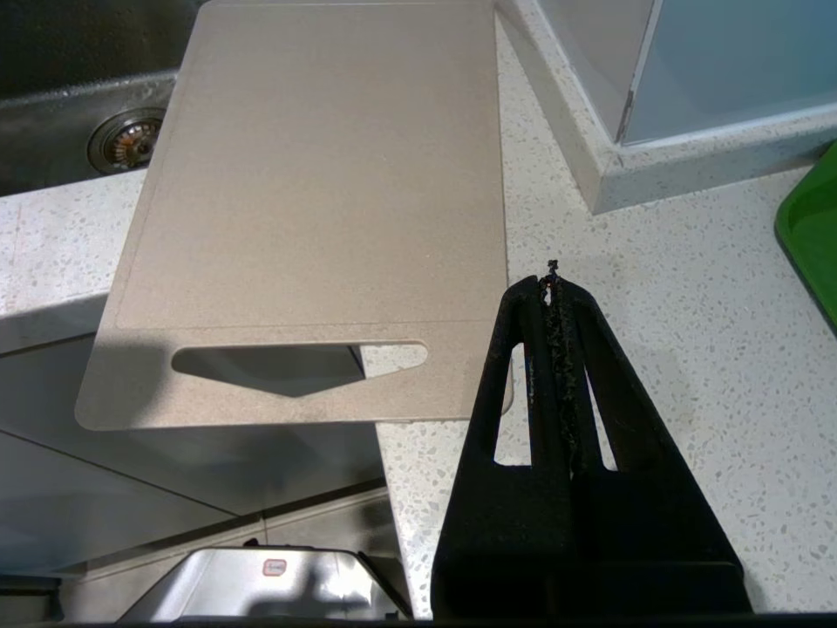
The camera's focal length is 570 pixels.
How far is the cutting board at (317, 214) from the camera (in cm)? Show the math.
True span ≈ 24.6 cm
Opposite edges: (134, 215), (503, 214)
Span in the image = sqrt((503 - 134)^2 + (215 - 214)^2) = 369 px
Depth = focal length * true span / span in the image = 570 * 24.6 / 369 = 38.0 cm
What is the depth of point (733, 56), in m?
0.316
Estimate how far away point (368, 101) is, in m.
0.427
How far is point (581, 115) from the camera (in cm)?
36.8
